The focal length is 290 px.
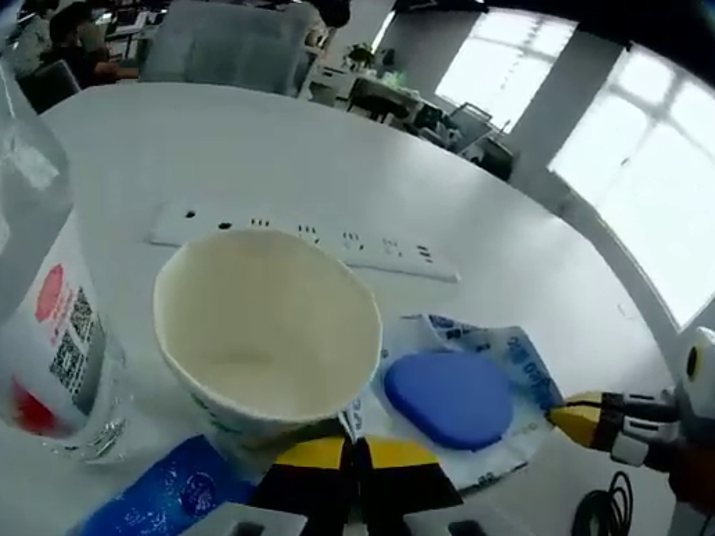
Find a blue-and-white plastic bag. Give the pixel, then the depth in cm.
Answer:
(517, 360), 20.9 cm

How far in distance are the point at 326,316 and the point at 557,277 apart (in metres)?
0.409

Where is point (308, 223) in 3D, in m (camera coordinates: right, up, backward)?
(-0.044, 0.040, -0.259)

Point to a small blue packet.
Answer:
(147,521)

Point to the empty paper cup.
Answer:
(268, 327)

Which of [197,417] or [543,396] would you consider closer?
[197,417]

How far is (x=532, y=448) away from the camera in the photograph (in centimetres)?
15.9

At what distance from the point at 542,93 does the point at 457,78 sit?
4.334 ft

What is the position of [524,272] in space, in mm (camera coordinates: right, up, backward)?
(218, -1, -341)

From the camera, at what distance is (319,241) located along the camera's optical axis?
0.811ft

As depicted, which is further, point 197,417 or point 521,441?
point 521,441

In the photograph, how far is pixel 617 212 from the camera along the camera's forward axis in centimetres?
138.5

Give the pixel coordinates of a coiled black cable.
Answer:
(604, 528)

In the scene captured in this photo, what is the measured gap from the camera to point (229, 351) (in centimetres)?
12.6

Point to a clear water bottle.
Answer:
(15, 292)

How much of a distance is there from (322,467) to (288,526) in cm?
3.1

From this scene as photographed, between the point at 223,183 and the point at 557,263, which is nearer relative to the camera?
the point at 223,183

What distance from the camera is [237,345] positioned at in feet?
0.417

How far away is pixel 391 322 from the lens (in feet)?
0.686

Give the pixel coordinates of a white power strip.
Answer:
(313, 240)

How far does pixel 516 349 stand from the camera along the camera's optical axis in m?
0.213

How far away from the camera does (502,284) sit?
11.74 inches

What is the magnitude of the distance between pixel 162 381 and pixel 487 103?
338.9 cm
